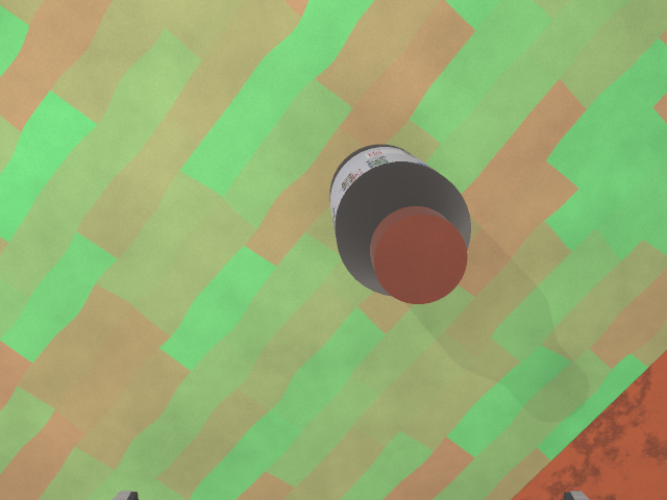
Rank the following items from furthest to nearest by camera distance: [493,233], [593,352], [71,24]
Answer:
[593,352] > [493,233] > [71,24]

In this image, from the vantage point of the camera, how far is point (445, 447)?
0.34m

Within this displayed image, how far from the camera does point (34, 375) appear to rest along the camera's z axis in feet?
1.03

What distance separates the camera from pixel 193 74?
27.5 centimetres

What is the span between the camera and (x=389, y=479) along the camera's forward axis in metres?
0.34

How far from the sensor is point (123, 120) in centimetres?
28.0

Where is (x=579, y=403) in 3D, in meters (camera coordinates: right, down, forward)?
(0.142, 0.089, 0.332)

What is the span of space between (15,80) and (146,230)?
0.302 ft

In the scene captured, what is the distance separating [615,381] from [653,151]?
0.13 metres

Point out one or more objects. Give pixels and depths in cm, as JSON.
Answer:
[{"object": "bottle", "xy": [399, 224], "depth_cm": 18.0}]

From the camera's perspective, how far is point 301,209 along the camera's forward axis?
0.968 ft

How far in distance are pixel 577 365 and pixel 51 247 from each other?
29.2 centimetres

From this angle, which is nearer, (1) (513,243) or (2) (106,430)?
(1) (513,243)

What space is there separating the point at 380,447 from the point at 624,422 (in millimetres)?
1152

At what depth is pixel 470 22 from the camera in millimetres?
273

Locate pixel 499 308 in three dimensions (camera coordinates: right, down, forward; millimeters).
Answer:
(91, 32, 314)

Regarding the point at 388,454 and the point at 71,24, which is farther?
the point at 388,454

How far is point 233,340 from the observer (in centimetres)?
31.3
